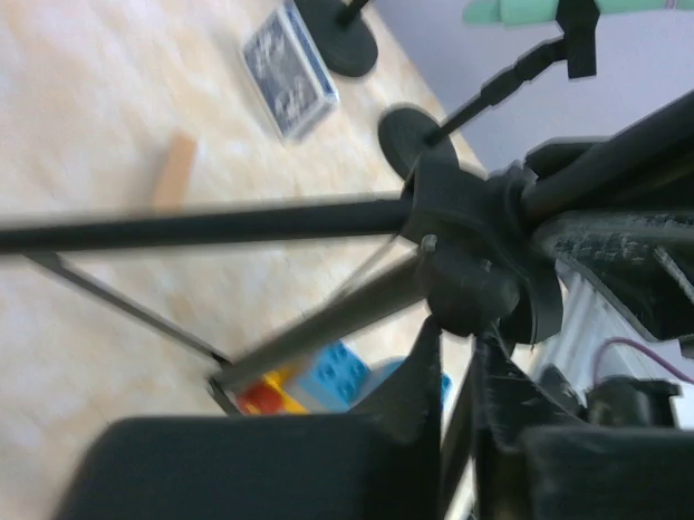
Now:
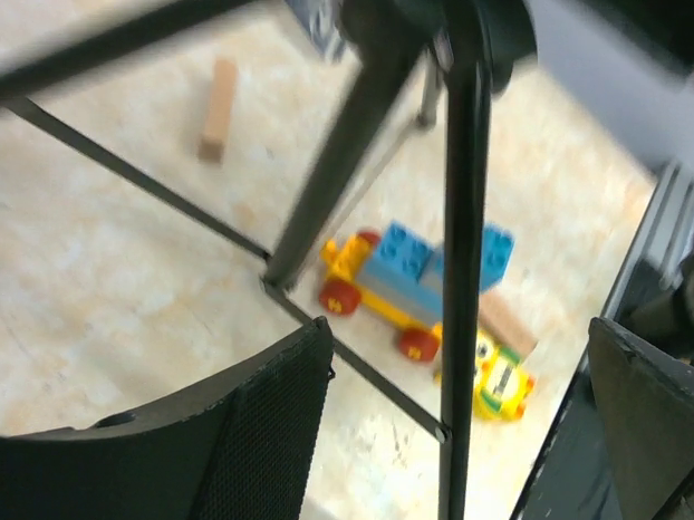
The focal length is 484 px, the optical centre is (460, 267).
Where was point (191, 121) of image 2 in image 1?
[134, 192]
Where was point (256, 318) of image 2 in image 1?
hidden
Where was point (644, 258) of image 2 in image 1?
[549, 365]
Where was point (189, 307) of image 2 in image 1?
[100, 409]
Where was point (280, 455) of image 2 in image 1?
on the gripper
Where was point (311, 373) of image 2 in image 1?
on the gripper
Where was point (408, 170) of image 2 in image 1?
[350, 264]
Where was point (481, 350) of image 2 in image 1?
hidden
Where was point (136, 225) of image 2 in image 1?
[53, 310]
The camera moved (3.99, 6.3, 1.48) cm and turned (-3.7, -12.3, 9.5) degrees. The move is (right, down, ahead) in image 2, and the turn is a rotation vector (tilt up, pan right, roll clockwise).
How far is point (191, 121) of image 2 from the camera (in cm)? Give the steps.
Match in image 1: (134, 192)
Lens distortion: small
With the camera's turn undone = (134, 192) rotated by (3.7, 12.3, -9.5) degrees = (256, 211)
Shift in y = 211 - 121 = 90 px
Pixels from centre = 211 - 267 = -56 px
Depth = (focal length * move down - pixels from centre * move ahead) / shift = (484 * 6.3 - (-56) * 1.48) / 90 = (3049.2 - (-82.88)) / 90 = 3132.08 / 90 = 34.8 cm
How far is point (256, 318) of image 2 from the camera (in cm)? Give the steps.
Match in image 1: hidden, so can't triangulate
Depth by eye: about 30.5 cm
